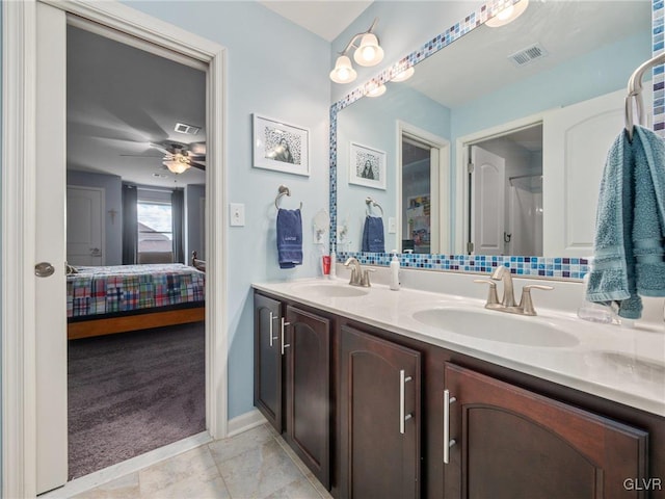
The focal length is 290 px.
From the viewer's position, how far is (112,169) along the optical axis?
5.12 m

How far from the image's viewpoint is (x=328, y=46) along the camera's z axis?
2.03 metres

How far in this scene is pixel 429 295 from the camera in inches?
52.2

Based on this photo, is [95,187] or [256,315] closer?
[256,315]

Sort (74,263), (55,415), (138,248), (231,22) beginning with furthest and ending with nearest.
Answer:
(138,248) > (74,263) > (231,22) > (55,415)

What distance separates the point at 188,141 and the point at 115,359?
2738 millimetres

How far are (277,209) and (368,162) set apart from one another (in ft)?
2.08

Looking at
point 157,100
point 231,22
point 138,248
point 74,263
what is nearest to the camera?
point 231,22

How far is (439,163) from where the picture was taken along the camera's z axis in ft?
4.65

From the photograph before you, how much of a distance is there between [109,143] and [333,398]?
4.57 meters

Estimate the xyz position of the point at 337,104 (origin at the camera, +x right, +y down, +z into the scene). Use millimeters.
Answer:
(32, -987, 1977)

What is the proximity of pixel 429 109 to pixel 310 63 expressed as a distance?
96cm

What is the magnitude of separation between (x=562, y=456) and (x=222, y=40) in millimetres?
2108

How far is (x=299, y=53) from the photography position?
189cm

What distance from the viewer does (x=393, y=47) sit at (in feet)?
5.30

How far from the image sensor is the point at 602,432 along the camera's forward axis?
1.58 feet

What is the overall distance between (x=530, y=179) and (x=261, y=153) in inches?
52.8

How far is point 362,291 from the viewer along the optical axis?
1.56m

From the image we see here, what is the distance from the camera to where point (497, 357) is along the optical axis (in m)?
0.61

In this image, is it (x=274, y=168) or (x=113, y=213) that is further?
(x=113, y=213)

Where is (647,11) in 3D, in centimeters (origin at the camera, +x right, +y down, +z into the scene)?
(94, -70, 86)

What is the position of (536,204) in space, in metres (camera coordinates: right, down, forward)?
(0.76, -0.17, 1.08)

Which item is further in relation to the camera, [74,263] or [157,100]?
[74,263]
